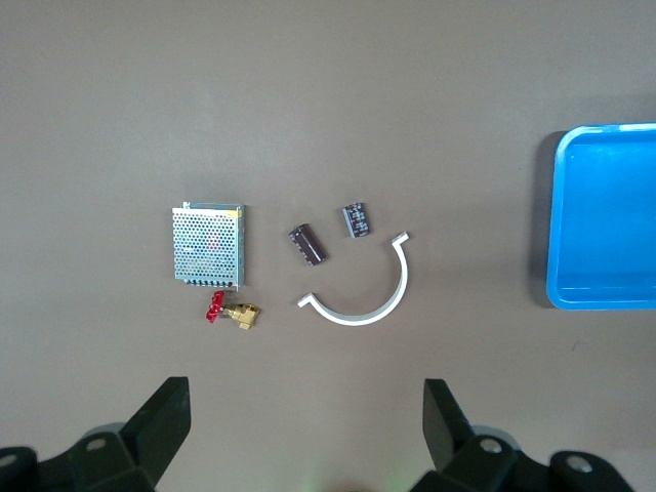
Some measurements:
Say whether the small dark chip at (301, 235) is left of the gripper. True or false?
true
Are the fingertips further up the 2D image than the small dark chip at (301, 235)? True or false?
false
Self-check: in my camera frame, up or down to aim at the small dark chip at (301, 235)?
up
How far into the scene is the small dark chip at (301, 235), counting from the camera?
23.6 inches
